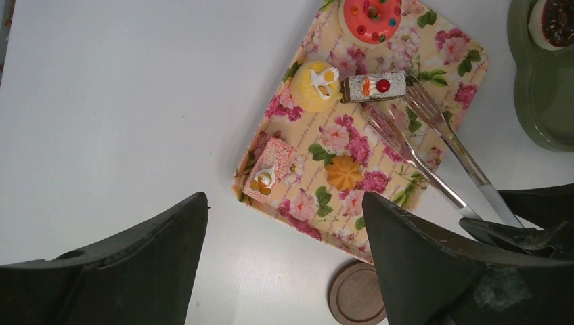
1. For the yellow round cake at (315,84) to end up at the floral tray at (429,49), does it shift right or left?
right
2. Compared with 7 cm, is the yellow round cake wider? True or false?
false
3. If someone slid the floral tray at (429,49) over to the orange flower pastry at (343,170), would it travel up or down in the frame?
down
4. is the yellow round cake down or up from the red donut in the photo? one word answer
down
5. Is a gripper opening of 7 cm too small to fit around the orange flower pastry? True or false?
false
